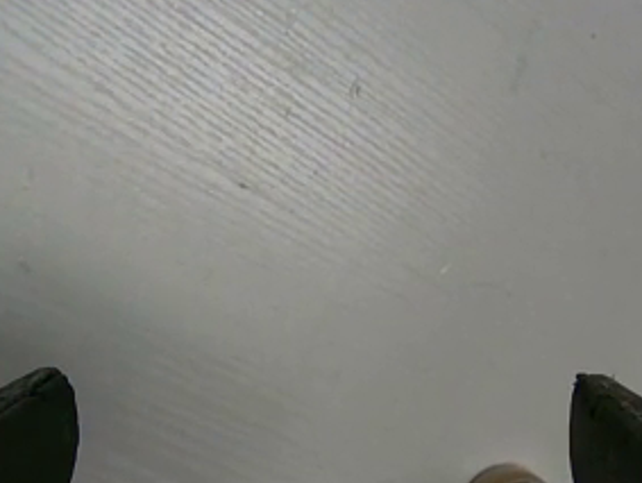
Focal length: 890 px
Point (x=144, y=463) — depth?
11.8 inches.
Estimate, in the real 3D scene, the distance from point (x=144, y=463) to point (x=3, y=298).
2.8 inches or so.
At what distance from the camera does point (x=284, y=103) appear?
I'd estimate 11.9 inches.
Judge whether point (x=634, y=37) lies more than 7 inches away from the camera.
yes
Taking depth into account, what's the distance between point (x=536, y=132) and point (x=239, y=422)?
I get 6.0 inches.
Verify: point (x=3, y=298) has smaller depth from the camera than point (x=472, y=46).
yes
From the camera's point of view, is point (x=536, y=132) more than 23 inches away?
no
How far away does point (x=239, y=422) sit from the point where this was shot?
The camera is 12.1 inches from point (x=239, y=422).
